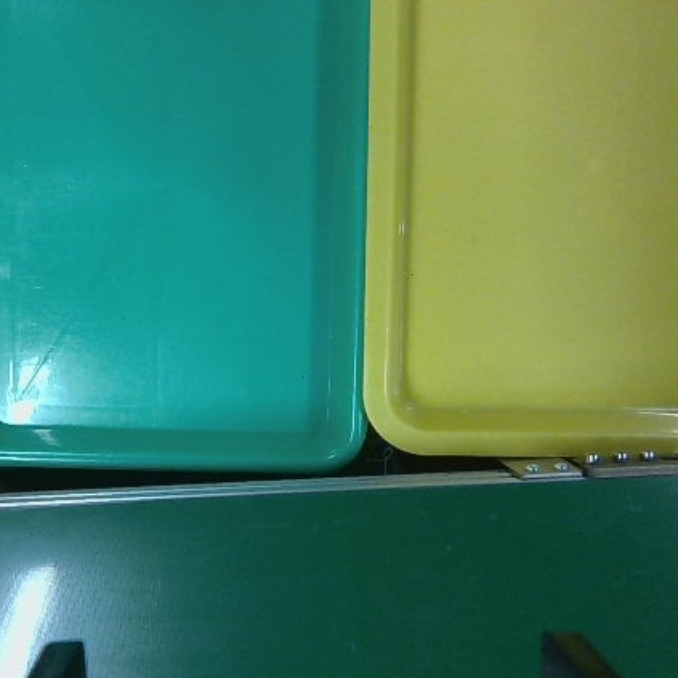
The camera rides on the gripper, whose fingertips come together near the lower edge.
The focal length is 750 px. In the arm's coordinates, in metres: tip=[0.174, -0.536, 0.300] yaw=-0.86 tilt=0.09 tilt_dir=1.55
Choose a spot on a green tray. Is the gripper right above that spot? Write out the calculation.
Green tray: at (151, 159)
Going straight down, the gripper lands at: (306, 457)
Gap right in the picture ≈ -0.089 m
Gap up in the picture ≈ 0.179 m
Picture right, in the arm's axes = (cos(yaw), sin(yaw)) = (cos(-0.86), sin(-0.86)) = (0.652, -0.758)
Picture up, in the arm's axes = (-sin(yaw), cos(yaw)) = (0.758, 0.652)
Move = gap right * picture right + gap up * picture up = -0.089 * (0.652, -0.758) + 0.179 * (0.758, 0.652) = (0.078, 0.184) m
New position = tip + move = (0.174, -0.536) + (0.078, 0.184) = (0.252, -0.352) m
Length of the move = sqrt(0.078^2 + 0.184^2) = 0.200 m
Lined up (within 0.02 m)? 0.200 >= 0.02, so no
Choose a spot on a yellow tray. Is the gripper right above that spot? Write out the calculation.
Yellow tray: at (565, 175)
Going straight down, the gripper lands at: (306, 457)
Gap right in the picture ≈ 0.154 m
Gap up in the picture ≈ 0.160 m
Picture right, in the arm's axes = (cos(yaw), sin(yaw)) = (cos(-0.86), sin(-0.86)) = (0.652, -0.758)
Picture up, in the arm's axes = (-sin(yaw), cos(yaw)) = (0.758, 0.652)
Move = gap right * picture right + gap up * picture up = 0.154 * (0.652, -0.758) + 0.160 * (0.758, 0.652) = (0.222, -0.012) m
New position = tip + move = (0.174, -0.536) + (0.222, -0.012) = (0.396, -0.548) m
Length of the move = sqrt(0.222^2 + (-0.012)^2) = 0.222 m
Lined up (within 0.02 m)? 0.222 >= 0.02, so no
